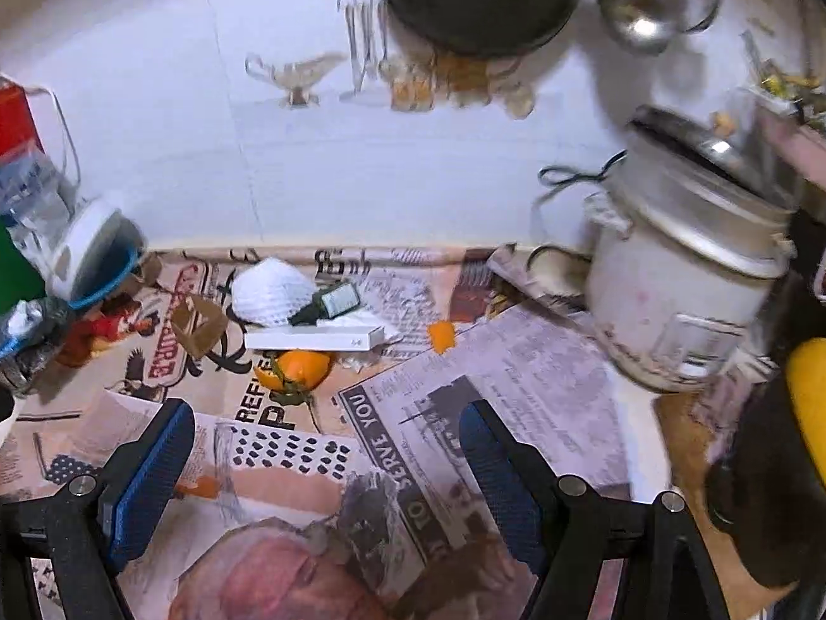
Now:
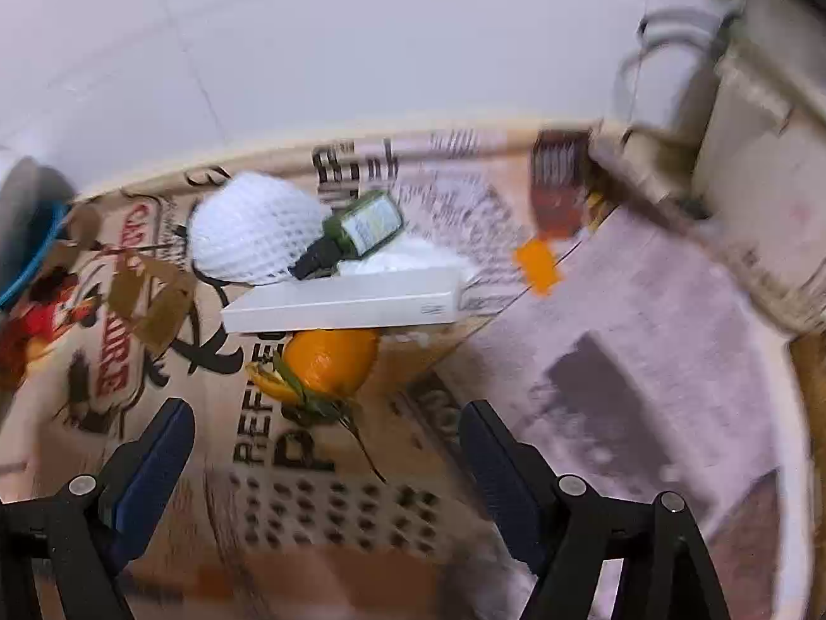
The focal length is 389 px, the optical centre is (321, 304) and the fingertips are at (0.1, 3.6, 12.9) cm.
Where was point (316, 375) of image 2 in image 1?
[294, 374]
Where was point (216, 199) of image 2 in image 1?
[249, 271]
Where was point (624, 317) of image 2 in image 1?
[495, 370]
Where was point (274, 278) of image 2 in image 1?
[278, 323]
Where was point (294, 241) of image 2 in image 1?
[293, 304]
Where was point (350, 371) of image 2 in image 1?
[313, 376]
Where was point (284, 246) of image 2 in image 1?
[287, 305]
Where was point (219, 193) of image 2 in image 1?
[251, 268]
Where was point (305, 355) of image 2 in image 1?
[290, 363]
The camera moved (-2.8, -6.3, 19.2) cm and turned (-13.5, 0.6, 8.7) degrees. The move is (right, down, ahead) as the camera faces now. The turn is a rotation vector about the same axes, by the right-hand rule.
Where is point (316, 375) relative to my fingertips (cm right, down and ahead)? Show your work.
Match in image 1: (294, 374)
Lens distortion: small
Without the rotation = (294, 374) rotated by (13.5, -0.6, -8.7) degrees = (294, 285)
Parallax in y = 285 - 375 = -90 px
Pixels from centre = 285 - 304 = -19 px
Depth = (focal length * move down - pixels from centre * move ahead) / parallax = (389 * (-6.3) - (-19) * 19.2) / (-90) = (-2450.7 - (-364.8)) / (-90) = -2085.9 / (-90) = 23.2 cm
Right of the camera = (x - centre x) * depth / focal length = (316 - 321) * 23.2 / 389 = -0.3 cm
Down from the camera = (y - centre y) * depth / focal length = (375 - 304) * 23.2 / 389 = 4.2 cm
From the fingertips = (right, down, depth) - fingertips = (-0.3, 4.2, 23.2) - (0.1, 3.6, 12.9) = (-0.4, 0.6, 10.3) cm
Would the fingertips close on that exact spot? no
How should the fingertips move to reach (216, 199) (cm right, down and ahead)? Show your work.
Match in image 1: (249, 271)
Lens distortion: too large to triangulate
Depth ~ 28.7 cm
Right of the camera ~ -8.2 cm
Down from the camera ~ -8.1 cm
From the fingertips = (right, down, depth) - fingertips = (-8.2, -8.1, 28.7) - (0.1, 3.6, 12.9) = (-8.3, -11.7, 15.8) cm
Would the fingertips close on that exact spot? no
